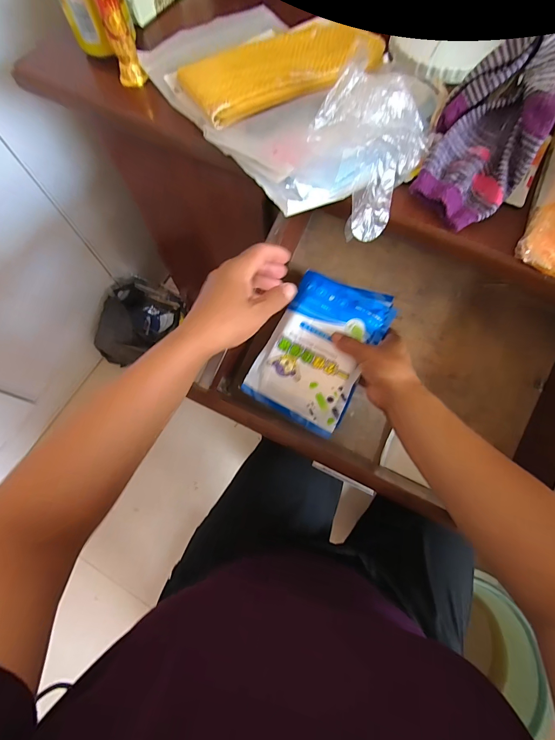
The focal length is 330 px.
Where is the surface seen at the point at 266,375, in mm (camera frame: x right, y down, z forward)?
(-14, 7, 419)

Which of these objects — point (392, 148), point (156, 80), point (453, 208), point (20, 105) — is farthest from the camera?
point (20, 105)

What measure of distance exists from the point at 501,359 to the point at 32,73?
655mm

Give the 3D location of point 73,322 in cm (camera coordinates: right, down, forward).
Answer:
(-52.1, -12.2, 85.3)

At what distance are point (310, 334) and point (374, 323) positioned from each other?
0.079 metres

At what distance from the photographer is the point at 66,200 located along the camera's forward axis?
68.4 cm

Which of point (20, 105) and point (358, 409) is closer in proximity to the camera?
point (358, 409)

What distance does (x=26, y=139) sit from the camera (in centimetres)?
58.1

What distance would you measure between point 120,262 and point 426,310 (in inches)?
30.50

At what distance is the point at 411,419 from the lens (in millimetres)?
324

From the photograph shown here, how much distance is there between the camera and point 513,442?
1.349ft

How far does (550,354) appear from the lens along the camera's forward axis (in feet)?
1.324

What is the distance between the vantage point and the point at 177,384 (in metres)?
0.285

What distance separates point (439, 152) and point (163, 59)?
30.5cm

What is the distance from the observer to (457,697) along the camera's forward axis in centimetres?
23.1

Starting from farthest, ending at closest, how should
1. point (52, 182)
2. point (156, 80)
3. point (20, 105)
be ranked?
point (52, 182) → point (20, 105) → point (156, 80)

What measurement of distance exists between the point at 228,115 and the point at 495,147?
23.7 cm

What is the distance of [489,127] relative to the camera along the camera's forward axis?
0.289m

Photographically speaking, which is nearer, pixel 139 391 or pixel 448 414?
pixel 139 391

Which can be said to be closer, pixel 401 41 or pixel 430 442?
pixel 430 442

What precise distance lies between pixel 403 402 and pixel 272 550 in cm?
23.2

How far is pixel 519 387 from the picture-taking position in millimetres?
414

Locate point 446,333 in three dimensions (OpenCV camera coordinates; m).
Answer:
(0.224, -0.048, 0.443)
